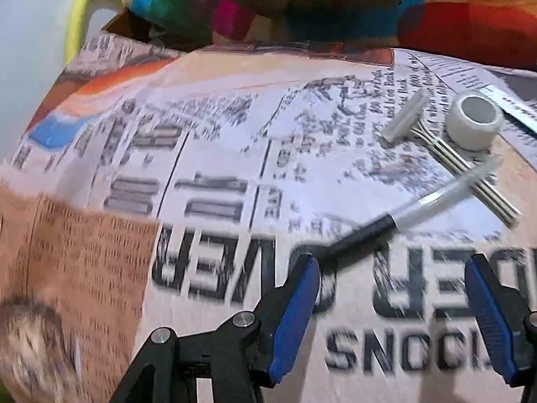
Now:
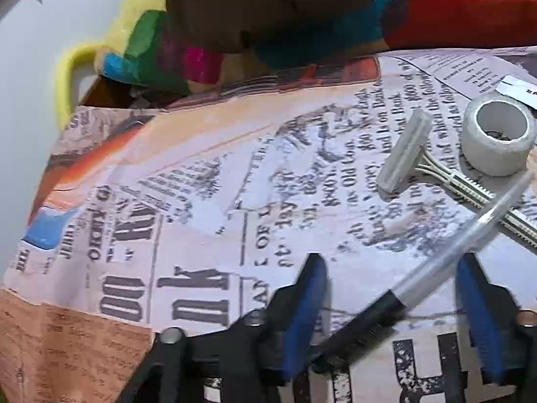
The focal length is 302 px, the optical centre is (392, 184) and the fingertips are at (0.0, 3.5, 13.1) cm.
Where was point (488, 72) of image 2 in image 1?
[476, 79]
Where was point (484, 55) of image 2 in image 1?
[476, 66]
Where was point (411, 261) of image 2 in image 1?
[397, 192]
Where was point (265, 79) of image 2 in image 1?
[297, 45]
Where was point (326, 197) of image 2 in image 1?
[340, 138]
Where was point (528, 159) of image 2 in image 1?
[493, 144]
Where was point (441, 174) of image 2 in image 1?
[429, 139]
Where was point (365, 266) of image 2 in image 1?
[362, 190]
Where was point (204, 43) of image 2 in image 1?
[243, 3]
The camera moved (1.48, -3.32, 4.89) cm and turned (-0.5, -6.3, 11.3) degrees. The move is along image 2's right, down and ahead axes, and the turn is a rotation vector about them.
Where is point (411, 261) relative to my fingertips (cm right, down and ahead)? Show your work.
In image 1: (397, 192)
Lens distortion: small
Corrected for the turn = (397, 192) rotated by (0.5, 6.3, -11.3) degrees = (431, 185)
Shift in y = 185 − 261 = -76 px
Pixels from centre = 185 − 184 = 1 px
Depth = (focal length × move down − pixels from centre × move ahead) / shift = (302 × (-3.32) − 1 × 4.89) / (-76) = (-1002.64 − 4.89) / (-76) = -1007.53 / (-76) = 13.3 cm
Right of the camera = (x − centre x) × depth / focal length = (411 − 392) × 13.3 / 302 = 0.8 cm
Down from the camera = (y − centre y) × depth / focal length = (261 − 184) × 13.3 / 302 = 3.4 cm
Offset = (right, down, depth) − fingertips = (0.8, 3.4, 13.3) − (0.0, 3.5, 13.1) = (0.8, -0.1, 0.2) cm
If I closed now, would that point be between the fingertips? yes
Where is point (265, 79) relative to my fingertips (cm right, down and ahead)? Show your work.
In image 1: (297, 45)
Lens distortion: significant, but it mostly cancels in the depth
Corrected for the turn = (297, 45) rotated by (0.5, 6.3, -11.3) degrees = (307, 64)
Shift in x = 307 − 265 = 42 px
Pixels from centre = 307 − 392 = -85 px
Depth = (focal length × move right − pixels from centre × move ahead) / shift = (302 × 1.48 − (-85) × 4.89) / 42 = (446.96 − (-415.65)) / 42 = 862.61 / 42 = 20.5 cm
Right of the camera ≈ -9.7 cm
Down from the camera ≈ -7.9 cm
Offset = (right, down, depth) − fingertips = (-9.7, -7.9, 20.5) − (0.0, 3.5, 13.1) = (-9.7, -11.4, 7.4) cm
If I closed now, would that point be between the fingertips? no
